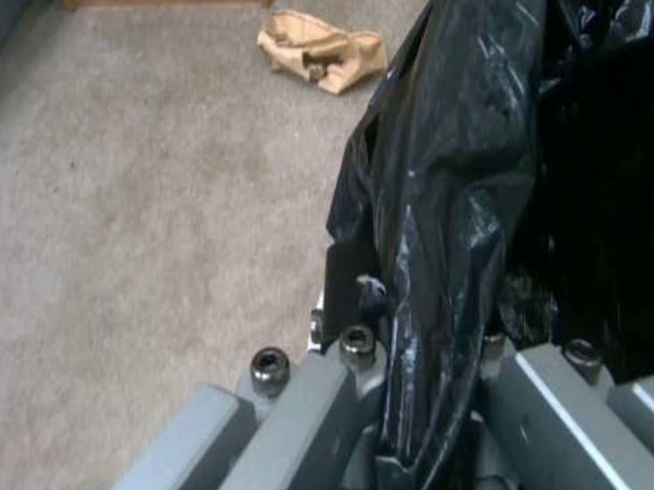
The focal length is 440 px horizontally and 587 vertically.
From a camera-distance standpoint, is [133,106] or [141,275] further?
[133,106]

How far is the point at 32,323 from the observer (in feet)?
1.657

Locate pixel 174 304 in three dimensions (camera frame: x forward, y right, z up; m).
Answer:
(0.498, -0.173, -0.050)

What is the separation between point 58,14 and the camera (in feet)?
2.585

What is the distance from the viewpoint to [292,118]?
0.609 meters

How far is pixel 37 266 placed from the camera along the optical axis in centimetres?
54.1

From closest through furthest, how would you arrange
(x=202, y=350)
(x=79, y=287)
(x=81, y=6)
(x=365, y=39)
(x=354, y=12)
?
(x=202, y=350), (x=79, y=287), (x=365, y=39), (x=354, y=12), (x=81, y=6)

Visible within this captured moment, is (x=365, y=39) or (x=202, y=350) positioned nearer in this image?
(x=202, y=350)

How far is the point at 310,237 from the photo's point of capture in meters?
0.520

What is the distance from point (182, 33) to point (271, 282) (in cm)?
42.0

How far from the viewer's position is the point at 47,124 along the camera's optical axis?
0.657 meters

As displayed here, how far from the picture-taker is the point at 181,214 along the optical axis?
554 mm

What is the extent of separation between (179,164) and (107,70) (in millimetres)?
232

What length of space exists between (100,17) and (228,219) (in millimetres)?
462

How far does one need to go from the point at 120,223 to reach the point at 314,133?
0.265 meters

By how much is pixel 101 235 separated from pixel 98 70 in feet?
0.884

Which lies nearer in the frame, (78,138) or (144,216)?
(144,216)

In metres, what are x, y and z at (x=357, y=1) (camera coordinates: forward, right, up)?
(0.721, 0.051, 0.309)

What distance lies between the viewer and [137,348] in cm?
47.9

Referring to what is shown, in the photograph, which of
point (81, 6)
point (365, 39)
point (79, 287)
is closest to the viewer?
point (79, 287)

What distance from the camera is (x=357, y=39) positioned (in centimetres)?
60.1

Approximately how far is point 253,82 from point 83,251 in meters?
0.291

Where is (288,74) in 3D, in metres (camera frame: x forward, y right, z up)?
(0.651, -0.059, 0.193)
